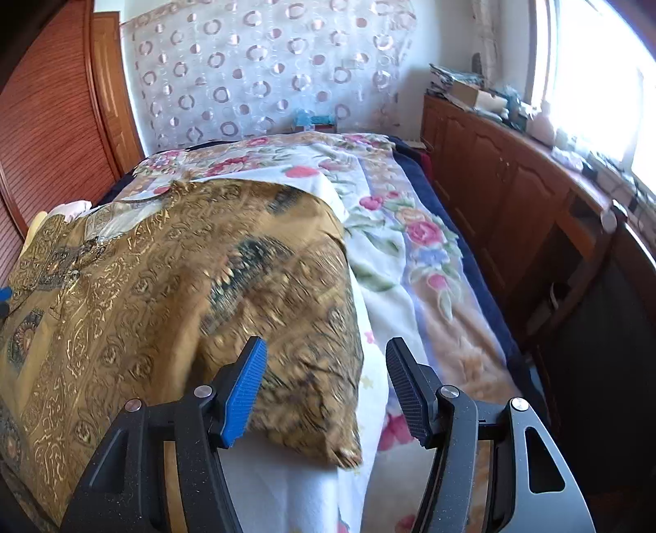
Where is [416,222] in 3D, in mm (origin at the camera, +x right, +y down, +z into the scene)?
(257, -164, 683)

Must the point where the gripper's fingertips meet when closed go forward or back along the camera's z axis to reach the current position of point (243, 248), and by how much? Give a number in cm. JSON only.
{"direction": "forward", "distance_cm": 6.6}

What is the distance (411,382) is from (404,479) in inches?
12.84

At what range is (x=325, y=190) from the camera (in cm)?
28.5

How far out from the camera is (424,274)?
0.541 m

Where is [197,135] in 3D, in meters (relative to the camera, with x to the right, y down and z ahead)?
(-1.093, -1.205, 1.668)

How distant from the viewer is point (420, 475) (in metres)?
0.274

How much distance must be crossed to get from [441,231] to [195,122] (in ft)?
6.672

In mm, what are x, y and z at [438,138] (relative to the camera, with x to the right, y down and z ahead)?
(779, -985, 1443)

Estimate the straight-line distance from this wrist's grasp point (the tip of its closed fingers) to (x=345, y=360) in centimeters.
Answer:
2.4

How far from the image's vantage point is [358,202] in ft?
2.435

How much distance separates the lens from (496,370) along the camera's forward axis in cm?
36.3

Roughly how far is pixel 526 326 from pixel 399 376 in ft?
4.057

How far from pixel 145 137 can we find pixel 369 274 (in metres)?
2.367

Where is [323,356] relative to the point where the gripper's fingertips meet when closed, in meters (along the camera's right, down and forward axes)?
(-0.003, 0.008, 0.013)

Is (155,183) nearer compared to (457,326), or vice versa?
(457,326)

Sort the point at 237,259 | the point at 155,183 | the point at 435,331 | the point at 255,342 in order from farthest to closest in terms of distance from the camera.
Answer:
the point at 155,183 → the point at 435,331 → the point at 237,259 → the point at 255,342

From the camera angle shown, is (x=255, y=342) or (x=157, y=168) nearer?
(x=255, y=342)

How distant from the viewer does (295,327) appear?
0.154m

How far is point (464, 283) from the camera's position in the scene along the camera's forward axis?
51.6cm

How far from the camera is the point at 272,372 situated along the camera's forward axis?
0.132m

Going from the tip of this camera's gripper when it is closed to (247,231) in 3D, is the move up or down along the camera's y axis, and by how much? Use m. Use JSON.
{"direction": "up", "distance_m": 0.081}

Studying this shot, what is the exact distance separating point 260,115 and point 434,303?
1.898 metres

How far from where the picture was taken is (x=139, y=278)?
19.6 centimetres

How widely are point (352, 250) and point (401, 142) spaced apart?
0.879 meters

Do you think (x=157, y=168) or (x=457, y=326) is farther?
(x=157, y=168)

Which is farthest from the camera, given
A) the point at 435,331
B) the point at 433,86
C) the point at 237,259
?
the point at 433,86
